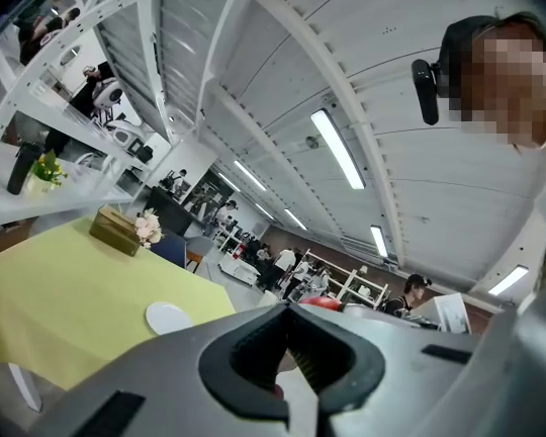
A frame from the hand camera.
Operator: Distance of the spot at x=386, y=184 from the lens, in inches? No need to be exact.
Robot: 74 inches
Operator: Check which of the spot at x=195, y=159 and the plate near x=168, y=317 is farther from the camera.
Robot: The spot at x=195, y=159
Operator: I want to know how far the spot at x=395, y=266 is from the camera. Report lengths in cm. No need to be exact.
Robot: 331 centimetres
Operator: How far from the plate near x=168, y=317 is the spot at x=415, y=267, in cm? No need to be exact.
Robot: 511 centimetres
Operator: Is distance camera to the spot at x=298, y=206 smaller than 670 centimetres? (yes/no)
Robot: Yes
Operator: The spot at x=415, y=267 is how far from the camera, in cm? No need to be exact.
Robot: 309 centimetres
